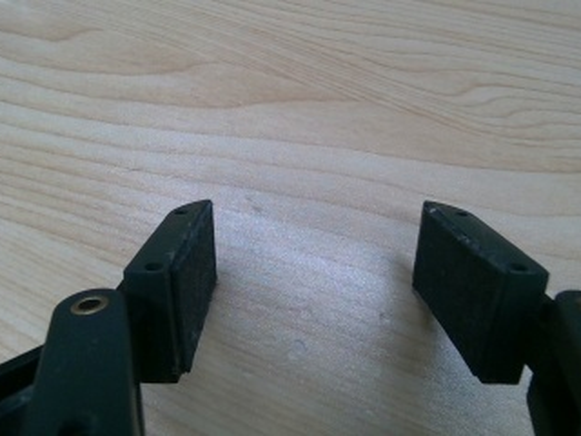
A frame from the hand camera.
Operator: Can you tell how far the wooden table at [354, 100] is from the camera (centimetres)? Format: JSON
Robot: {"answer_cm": 14.6}
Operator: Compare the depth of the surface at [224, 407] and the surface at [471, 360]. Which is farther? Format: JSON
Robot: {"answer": "surface at [224, 407]"}
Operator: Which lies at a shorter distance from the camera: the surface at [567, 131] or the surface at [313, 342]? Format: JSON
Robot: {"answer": "surface at [313, 342]"}
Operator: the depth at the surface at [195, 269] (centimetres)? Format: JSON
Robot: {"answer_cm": 8.0}
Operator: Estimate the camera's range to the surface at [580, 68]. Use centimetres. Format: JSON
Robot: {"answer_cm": 15.6}
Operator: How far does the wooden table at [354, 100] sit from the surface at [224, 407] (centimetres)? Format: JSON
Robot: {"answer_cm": 11.0}
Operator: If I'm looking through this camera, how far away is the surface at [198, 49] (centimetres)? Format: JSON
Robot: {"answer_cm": 15.6}
